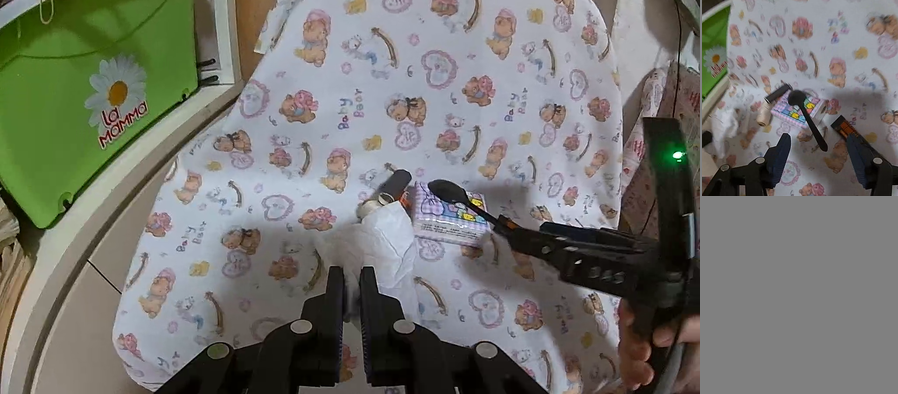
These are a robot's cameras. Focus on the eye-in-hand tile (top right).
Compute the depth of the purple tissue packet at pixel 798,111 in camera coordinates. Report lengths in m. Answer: Depth: 0.177m.
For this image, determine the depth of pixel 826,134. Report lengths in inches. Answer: Around 6.6in.
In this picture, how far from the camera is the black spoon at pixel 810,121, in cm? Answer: I'd say 15.6cm.
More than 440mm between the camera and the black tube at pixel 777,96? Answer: No
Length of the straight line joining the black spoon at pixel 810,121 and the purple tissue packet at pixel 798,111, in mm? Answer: About 27mm.
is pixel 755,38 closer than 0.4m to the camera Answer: Yes
